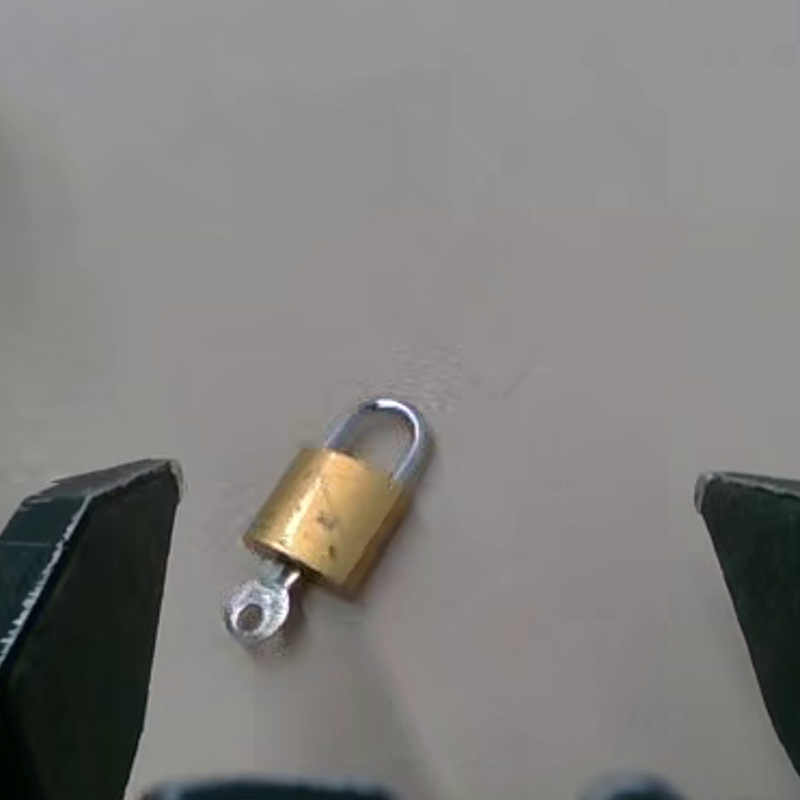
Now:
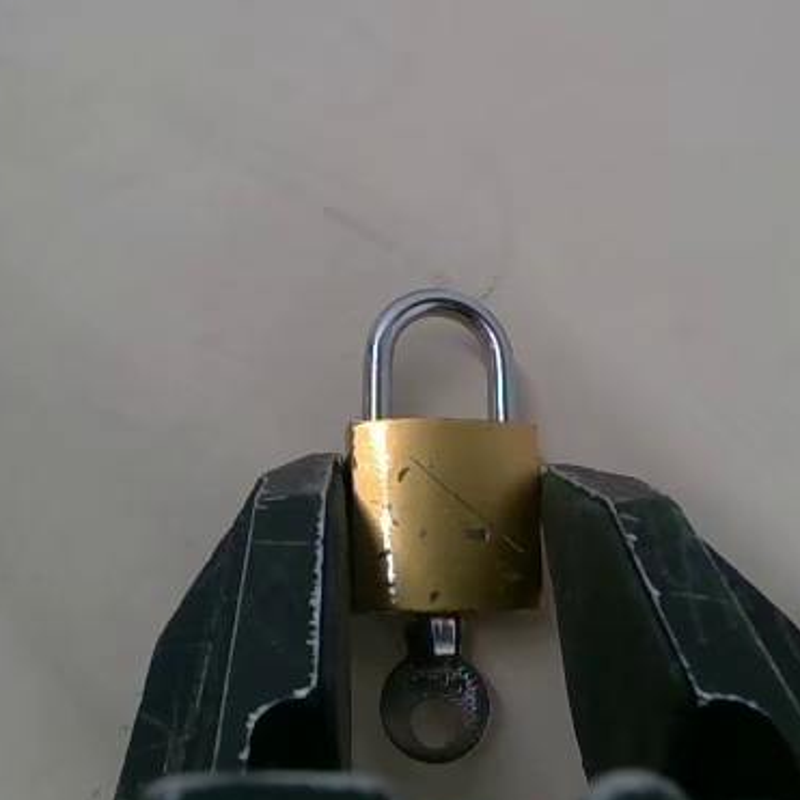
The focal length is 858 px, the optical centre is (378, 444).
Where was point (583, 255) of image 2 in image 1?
[584, 396]
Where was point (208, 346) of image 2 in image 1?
[325, 413]
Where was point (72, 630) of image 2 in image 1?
[198, 558]
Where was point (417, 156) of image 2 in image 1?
[492, 319]
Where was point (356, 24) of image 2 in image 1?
[478, 235]
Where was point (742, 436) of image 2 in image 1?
[663, 531]
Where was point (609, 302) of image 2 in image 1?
[592, 428]
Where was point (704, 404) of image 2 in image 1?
[640, 504]
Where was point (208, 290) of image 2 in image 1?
[335, 381]
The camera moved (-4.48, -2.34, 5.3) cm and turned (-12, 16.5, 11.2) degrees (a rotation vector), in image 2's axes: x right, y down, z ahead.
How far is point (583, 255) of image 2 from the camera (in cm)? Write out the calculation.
In image 1: (584, 396)
Lens distortion: small
Corrected for the turn = (584, 396) rotated by (12, -16.5, -11.2) degrees = (305, 198)
Parallax in x = 305 - 583 = -278 px
Pixels from centre = 305 - 378 = -73 px
Depth = (focal length × move right - pixels from centre × move ahead) / parallax = (858 × (-4.48) - (-73) × 5.3) / (-278) = (-3843.84 - (-386.9)) / (-278) = -3456.94 / (-278) = 12.4 cm
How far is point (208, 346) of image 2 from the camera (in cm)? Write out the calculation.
In image 1: (325, 413)
Lens distortion: small
Corrected for the turn = (325, 413) rotated by (12, -16.5, -11.2) degrees = (36, 259)
Parallax in x = 36 - 208 = -172 px
Pixels from centre = 36 - 378 = -342 px
Depth = (focal length × move right - pixels from centre × move ahead) / parallax = (858 × (-4.48) - (-342) × 5.3) / (-172) = (-3843.84 - (-1812.6)) / (-172) = -2031.24 / (-172) = 11.8 cm
